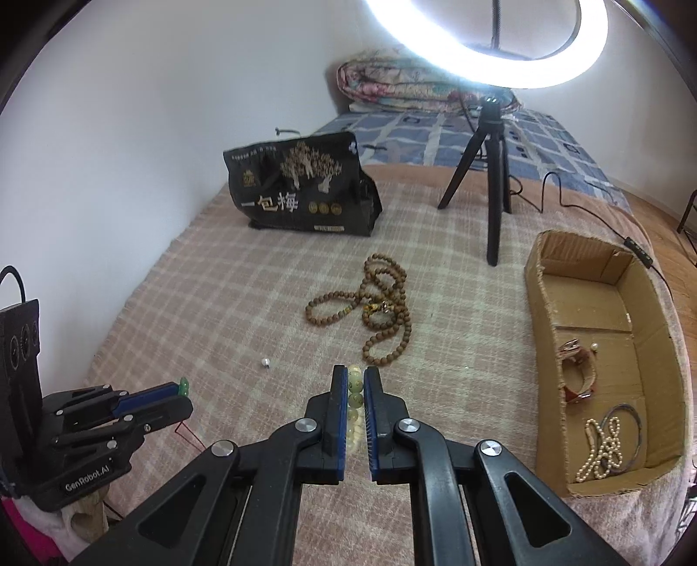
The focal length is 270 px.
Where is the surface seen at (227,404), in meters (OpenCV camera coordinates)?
(-0.130, 0.108, 0.247)

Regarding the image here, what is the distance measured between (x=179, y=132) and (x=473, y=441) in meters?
0.720

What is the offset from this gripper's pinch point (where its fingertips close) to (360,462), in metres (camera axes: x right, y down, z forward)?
(0.007, 0.096, 0.065)

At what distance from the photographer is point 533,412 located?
18.4 cm

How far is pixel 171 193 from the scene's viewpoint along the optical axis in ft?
1.483

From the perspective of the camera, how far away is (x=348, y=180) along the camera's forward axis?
30.9 cm

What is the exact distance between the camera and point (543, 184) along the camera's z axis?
38.9 centimetres

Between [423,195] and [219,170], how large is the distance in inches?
19.49

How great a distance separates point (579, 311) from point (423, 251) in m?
0.211

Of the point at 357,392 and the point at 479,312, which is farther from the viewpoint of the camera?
the point at 479,312

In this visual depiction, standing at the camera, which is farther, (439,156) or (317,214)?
(439,156)

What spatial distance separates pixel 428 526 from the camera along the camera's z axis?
39 millimetres

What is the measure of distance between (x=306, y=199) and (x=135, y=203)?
369 mm

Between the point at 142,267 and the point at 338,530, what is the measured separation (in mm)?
564

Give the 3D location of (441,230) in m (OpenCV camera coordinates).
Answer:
(0.127, -0.100, 0.348)

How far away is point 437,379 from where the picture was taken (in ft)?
0.743

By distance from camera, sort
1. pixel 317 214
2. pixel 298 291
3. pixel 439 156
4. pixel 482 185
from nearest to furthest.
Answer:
pixel 298 291 < pixel 317 214 < pixel 482 185 < pixel 439 156

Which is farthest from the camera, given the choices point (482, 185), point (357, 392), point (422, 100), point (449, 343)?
point (422, 100)

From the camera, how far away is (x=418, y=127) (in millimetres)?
685

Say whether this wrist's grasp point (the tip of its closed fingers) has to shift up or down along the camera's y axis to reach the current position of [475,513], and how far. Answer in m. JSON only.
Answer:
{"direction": "down", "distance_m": 0.019}

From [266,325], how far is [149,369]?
19.9 centimetres

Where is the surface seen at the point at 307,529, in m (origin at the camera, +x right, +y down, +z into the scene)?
(-0.036, 0.189, 0.162)

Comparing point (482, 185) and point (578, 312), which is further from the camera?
point (482, 185)

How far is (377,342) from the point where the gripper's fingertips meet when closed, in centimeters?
13.5

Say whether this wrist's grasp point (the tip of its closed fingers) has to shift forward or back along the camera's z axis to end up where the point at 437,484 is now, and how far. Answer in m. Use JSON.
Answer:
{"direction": "back", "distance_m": 0.080}

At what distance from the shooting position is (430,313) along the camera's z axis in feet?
0.892

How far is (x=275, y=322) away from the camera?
0.988 feet
